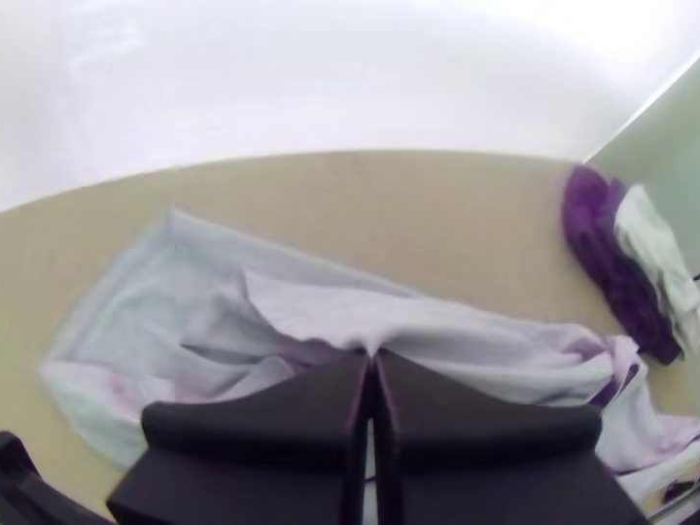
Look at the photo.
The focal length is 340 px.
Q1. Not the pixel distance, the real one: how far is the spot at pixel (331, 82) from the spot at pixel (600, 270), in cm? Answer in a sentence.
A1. Measured point to point, the spot at pixel (331, 82) and the spot at pixel (600, 270) are 43.0 cm apart.

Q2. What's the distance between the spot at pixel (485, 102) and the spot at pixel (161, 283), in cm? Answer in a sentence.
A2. As the crow flies, the spot at pixel (485, 102) to the spot at pixel (161, 283) is 53.7 cm.

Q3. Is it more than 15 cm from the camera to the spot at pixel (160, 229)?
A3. yep

